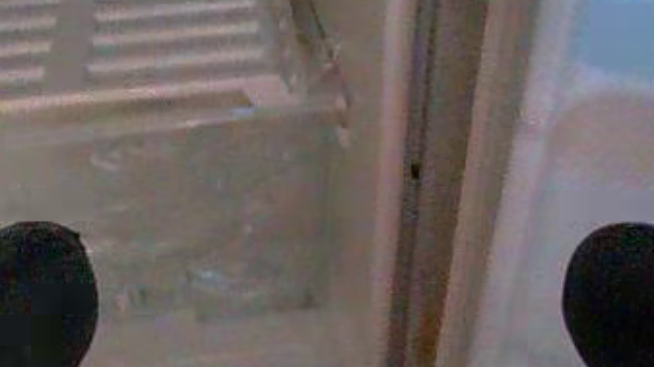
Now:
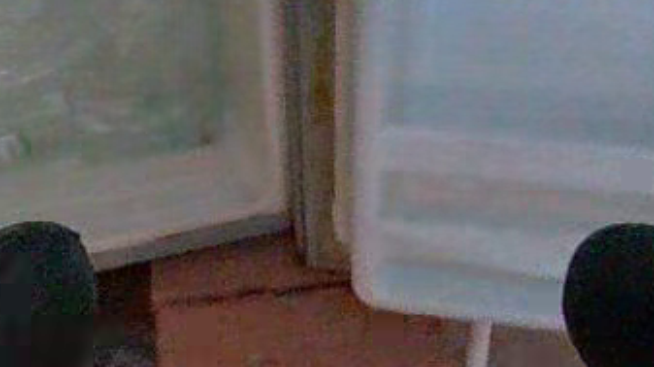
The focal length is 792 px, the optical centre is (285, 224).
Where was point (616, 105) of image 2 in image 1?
out of view
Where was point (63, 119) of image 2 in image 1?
[180, 281]
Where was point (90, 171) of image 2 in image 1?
[200, 329]
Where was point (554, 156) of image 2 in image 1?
out of view
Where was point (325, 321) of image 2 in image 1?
out of view
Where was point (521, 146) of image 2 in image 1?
out of view
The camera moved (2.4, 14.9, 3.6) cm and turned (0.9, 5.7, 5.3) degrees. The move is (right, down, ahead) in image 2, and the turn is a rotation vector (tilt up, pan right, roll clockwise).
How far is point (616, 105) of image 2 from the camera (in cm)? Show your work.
In image 1: out of view, so can't triangulate
Estimated depth ≈ 43.3 cm
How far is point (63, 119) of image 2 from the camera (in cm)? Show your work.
In image 1: (180, 281)
Lens distortion: small
Without the rotation = (180, 281) rotated by (-0.9, -5.7, -5.3) degrees = (105, 308)
Parallax in y = 308 - 119 = 189 px
Pixels from centre = 308 - 224 = 84 px
Depth = (focal length · move down - pixels from centre · move ahead) / parallax = (792 · 14.9 - 84 · 3.6) / 189 = (11800.8 - 302.4) / 189 = 11498.4 / 189 = 60.8 cm
